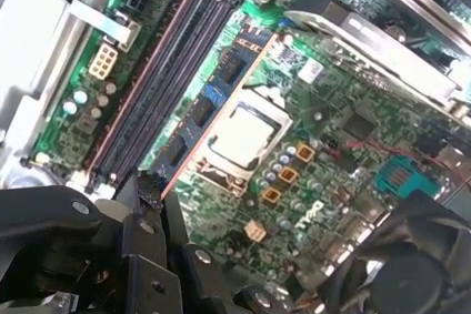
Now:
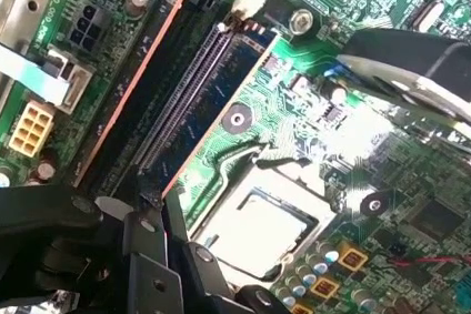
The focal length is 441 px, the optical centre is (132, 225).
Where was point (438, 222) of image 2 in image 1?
[359, 128]
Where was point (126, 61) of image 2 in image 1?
[161, 19]
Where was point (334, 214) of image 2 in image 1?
[291, 121]
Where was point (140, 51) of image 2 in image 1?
[170, 12]
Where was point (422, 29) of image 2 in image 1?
out of view
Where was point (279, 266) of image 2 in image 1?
[257, 159]
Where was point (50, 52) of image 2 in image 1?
[116, 13]
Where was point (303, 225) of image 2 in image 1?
[272, 129]
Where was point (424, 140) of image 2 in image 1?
[345, 69]
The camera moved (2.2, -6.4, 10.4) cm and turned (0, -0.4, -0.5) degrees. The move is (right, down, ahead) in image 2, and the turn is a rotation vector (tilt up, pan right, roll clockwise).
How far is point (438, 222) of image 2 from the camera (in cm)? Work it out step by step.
In image 1: (359, 128)
Lens distortion: small
With the camera's turn undone = (359, 128) rotated by (0, 0.4, 0.5) degrees = (364, 130)
Disparity in y = 130 - 222 = -92 px
Pixels from centre = 130 - 225 = -95 px
Depth = (focal length * move down - pixels from centre * move ahead) / disparity = (441 * (-6.4) - (-95) * 10.4) / (-92) = (-2822.4 - (-988)) / (-92) = -1834.4 / (-92) = 19.9 cm
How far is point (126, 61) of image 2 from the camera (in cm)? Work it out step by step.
In image 1: (161, 19)
Lens distortion: small
With the camera's turn undone = (161, 19) rotated by (0, 0.4, 0.5) degrees = (166, 19)
Disparity in y = 19 - 61 = -42 px
Pixels from centre = 19 - 225 = -206 px
Depth = (focal length * move down - pixels from centre * move ahead) / disparity = (441 * (-6.4) - (-206) * 10.4) / (-42) = (-2822.4 - (-2142.4)) / (-42) = -680 / (-42) = 16.2 cm
